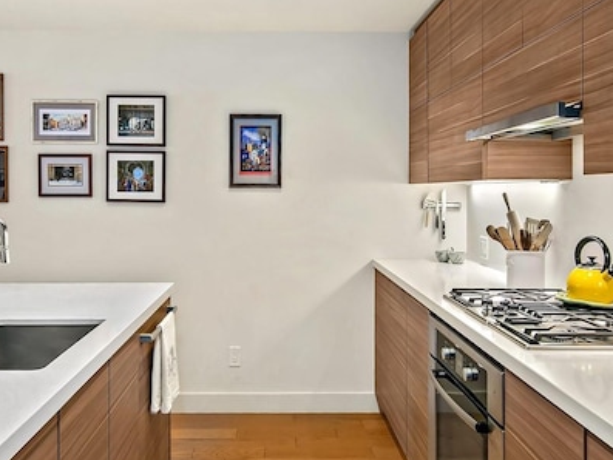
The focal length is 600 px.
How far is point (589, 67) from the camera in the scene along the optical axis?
1770 millimetres

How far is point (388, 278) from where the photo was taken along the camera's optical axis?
11.5ft

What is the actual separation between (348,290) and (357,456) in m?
1.12

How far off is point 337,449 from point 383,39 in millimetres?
2608

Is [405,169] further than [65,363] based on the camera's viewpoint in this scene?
Yes

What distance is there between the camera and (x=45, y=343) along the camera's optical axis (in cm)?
203

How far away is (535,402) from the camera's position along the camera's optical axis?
1470 mm

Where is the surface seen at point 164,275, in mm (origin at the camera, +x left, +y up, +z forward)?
(952, -305, 3951)

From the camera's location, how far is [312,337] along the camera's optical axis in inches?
159

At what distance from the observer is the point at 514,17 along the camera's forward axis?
2.31 meters

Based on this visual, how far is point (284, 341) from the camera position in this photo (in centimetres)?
401

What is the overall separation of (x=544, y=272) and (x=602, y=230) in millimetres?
377

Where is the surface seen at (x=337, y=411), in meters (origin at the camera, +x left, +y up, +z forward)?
(-0.20, -1.22, 4.01)

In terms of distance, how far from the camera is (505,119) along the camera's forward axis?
7.45 feet

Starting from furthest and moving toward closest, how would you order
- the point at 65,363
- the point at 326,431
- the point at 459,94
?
the point at 326,431 → the point at 459,94 → the point at 65,363

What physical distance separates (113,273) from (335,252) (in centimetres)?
150

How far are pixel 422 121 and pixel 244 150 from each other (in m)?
1.16

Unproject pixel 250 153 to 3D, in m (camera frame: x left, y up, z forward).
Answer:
(0.37, 0.51, 3.98)

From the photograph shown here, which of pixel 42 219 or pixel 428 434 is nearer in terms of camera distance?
pixel 428 434

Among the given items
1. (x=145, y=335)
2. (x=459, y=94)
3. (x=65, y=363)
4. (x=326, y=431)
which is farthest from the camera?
(x=326, y=431)

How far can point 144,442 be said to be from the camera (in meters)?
2.27

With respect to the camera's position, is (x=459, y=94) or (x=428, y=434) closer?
(x=428, y=434)

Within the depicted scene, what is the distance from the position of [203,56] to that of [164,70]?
27cm
